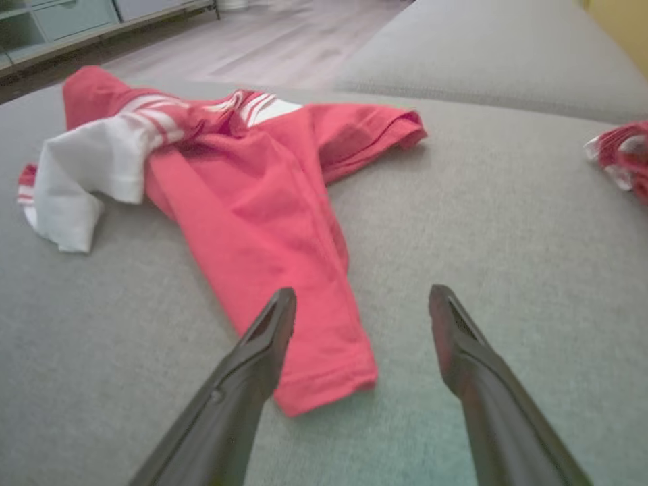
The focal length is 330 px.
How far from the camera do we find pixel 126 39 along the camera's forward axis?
97.79 inches

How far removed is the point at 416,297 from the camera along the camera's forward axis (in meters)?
0.175

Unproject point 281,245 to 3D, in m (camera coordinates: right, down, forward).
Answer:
(-0.024, 0.002, 0.191)

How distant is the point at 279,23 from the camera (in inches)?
100.99

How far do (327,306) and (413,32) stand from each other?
2.337 feet

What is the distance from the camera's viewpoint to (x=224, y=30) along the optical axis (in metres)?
2.532

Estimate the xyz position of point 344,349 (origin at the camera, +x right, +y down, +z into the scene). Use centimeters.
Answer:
(0.9, 4.9, 14.9)

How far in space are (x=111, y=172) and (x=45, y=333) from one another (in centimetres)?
10.5

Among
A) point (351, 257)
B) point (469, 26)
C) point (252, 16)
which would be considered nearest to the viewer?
point (351, 257)

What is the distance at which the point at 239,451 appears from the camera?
0.212 ft

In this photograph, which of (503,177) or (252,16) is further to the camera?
(252,16)

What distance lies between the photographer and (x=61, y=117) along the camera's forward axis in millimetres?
415

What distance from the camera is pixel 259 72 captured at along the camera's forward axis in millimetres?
1732

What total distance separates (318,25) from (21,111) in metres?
2.475

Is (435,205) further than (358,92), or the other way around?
(358,92)

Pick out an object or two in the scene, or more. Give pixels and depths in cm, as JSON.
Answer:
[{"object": "hem", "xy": [330, 385], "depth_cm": 13.9}]

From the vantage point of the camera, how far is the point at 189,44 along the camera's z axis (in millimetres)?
2249

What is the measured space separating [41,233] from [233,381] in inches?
9.71
